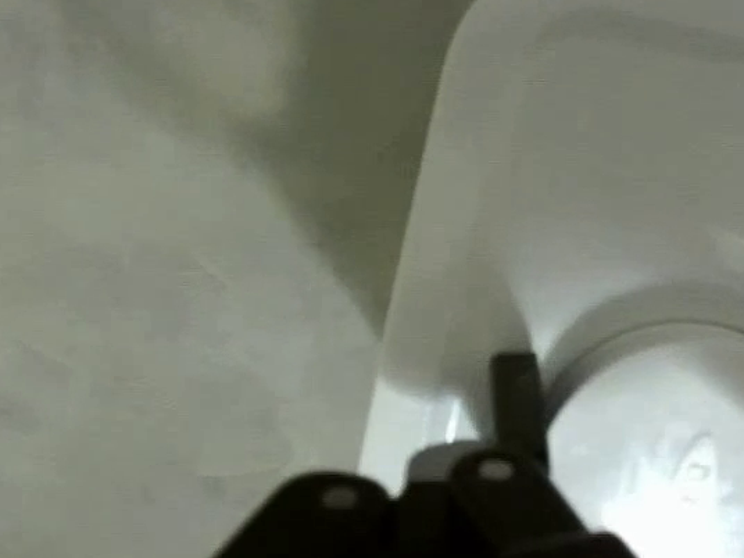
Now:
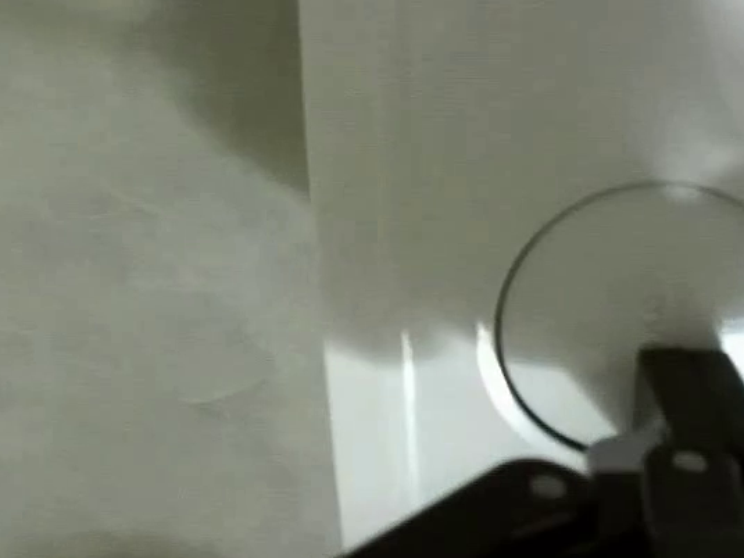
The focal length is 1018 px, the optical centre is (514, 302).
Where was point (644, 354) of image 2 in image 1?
moved
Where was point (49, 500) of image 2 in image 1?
[30, 532]
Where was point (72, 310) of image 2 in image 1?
[119, 353]
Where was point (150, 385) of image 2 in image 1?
[166, 444]
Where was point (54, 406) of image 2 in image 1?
[69, 440]
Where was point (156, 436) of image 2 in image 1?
[154, 496]
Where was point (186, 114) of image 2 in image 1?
[283, 202]
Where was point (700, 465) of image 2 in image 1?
on the gripper
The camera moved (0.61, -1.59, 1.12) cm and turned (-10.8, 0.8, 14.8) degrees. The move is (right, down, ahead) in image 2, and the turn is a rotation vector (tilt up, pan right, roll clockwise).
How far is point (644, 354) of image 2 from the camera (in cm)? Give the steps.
Match in image 1: it moved, so can't triangulate
Depth by eye ≈ 16.2 cm
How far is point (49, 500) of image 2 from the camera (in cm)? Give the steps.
Match in image 1: (30, 532)
Lens distortion: small
With the camera's turn undone = (30, 532) rotated by (10.8, -0.8, -14.8) degrees = (78, 453)
Shift in y = 453 − 500 = -47 px
Pixels from centre = 453 − 302 = 151 px
Depth = (focal length × move down − pixels from centre × move ahead) ÷ shift = (1018 × (-1.59) − 151 × 1.12) ÷ (-47) = (-1618.62 − 169.12) ÷ (-47) = -1787.74 ÷ (-47) = 38.0 cm
